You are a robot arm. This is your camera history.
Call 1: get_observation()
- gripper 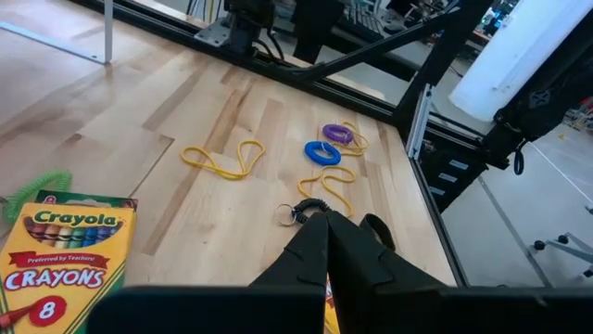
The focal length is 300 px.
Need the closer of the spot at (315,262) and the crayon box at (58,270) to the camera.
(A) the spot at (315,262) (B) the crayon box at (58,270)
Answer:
A
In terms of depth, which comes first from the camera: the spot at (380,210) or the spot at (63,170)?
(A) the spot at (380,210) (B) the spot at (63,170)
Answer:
B
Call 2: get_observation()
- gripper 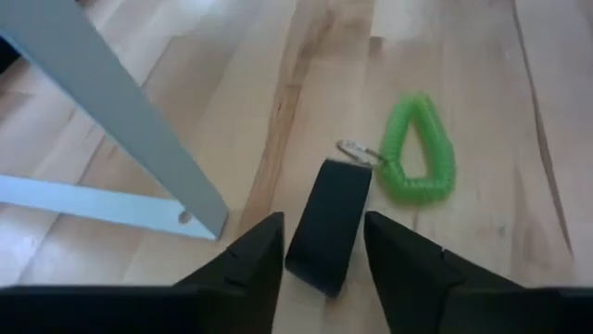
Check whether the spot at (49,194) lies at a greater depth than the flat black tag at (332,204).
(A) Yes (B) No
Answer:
A
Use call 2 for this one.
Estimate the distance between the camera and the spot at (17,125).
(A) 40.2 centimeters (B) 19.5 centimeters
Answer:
B
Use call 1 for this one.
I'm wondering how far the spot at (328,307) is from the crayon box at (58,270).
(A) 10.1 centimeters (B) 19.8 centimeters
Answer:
B
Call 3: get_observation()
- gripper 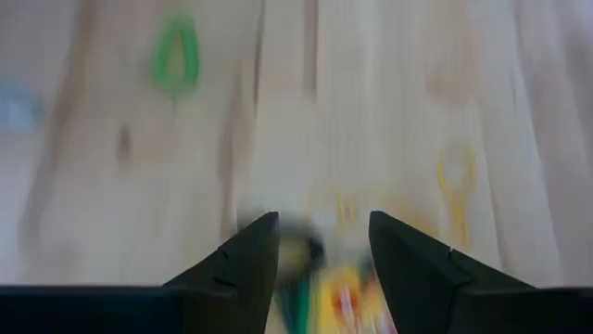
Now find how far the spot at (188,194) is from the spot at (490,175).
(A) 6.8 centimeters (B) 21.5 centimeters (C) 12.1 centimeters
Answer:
B
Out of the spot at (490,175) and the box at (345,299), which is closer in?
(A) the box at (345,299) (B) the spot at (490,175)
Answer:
A
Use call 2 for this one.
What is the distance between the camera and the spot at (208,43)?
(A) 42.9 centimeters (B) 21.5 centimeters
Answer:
B
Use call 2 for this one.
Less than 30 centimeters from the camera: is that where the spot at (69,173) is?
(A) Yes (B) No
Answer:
A
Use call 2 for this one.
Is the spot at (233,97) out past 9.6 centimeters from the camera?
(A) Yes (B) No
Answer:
A
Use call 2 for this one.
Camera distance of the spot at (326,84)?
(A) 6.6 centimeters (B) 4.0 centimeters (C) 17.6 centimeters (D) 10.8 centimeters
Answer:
C
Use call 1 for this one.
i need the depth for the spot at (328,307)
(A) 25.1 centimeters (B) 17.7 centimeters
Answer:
A
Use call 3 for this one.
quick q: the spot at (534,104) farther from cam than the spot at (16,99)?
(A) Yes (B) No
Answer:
A
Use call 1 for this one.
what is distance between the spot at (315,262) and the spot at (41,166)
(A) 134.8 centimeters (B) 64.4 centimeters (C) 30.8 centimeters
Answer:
C
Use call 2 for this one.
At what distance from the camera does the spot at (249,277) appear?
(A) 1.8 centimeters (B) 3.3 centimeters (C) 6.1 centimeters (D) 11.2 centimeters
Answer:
C
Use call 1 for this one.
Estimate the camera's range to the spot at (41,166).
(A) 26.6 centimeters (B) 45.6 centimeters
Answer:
A
